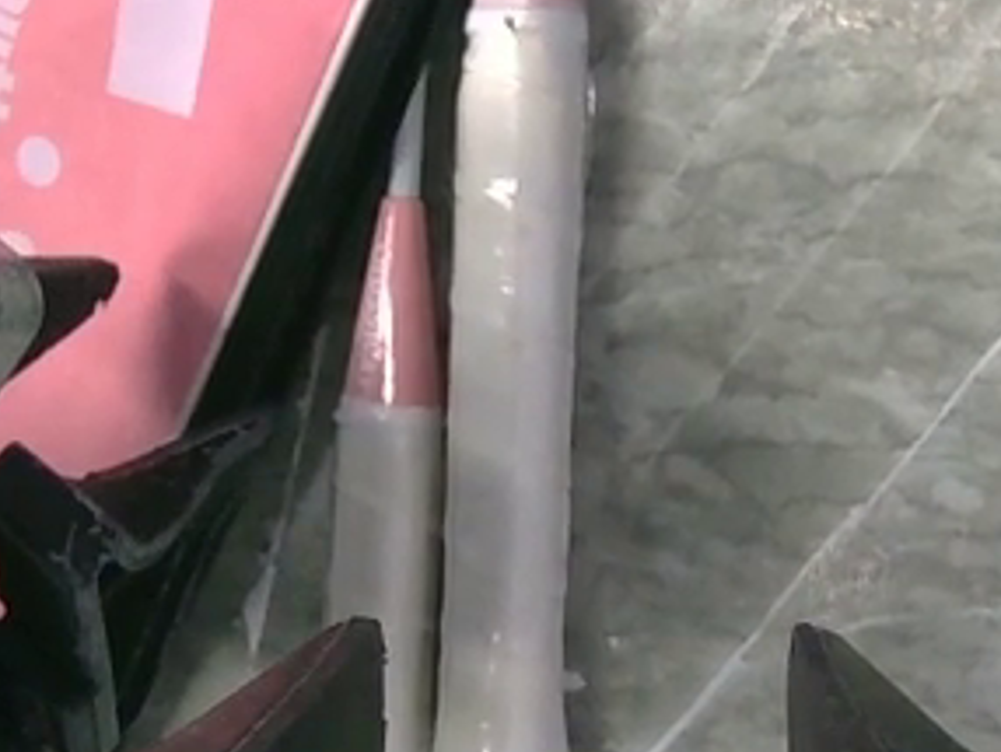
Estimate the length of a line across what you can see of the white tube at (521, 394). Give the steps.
Real span ≈ 2.6 cm
Opposite edges: (448, 393), (570, 396)
Span in the image = √((570 − 448)² + (396 − 393)²) = 122 px
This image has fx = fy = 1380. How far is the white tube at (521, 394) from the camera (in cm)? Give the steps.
Distance from the camera = focal length × real span / span in the image = 1380 × 2.6 / 122 = 29.4 cm
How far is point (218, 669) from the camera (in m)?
0.356
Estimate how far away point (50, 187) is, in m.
0.329
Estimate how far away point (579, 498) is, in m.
0.306
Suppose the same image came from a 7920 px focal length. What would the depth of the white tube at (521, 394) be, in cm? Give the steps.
Distance from the camera = focal length × real span / span in the image = 7920 × 2.6 / 122 = 168.8 cm
